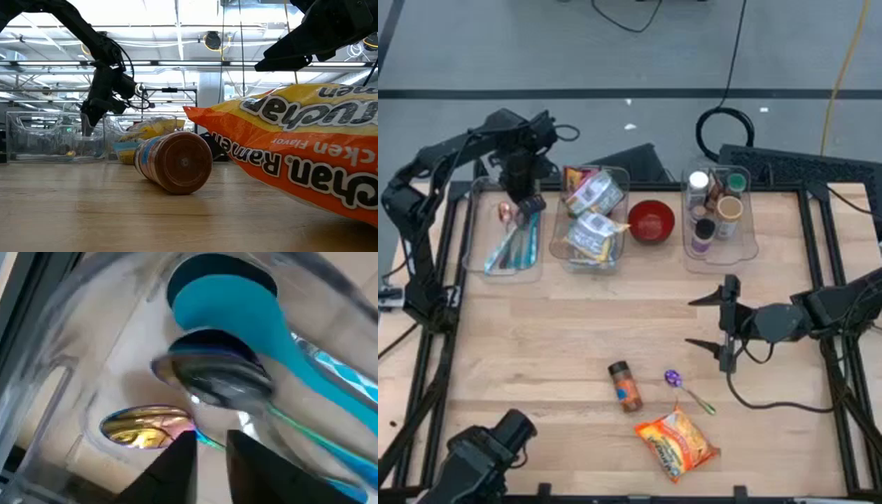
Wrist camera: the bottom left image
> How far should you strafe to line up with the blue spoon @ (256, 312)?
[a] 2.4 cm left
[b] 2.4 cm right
b
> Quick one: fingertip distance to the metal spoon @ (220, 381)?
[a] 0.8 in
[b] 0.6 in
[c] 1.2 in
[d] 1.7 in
d
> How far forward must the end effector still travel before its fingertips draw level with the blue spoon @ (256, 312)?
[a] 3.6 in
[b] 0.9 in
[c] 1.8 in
c
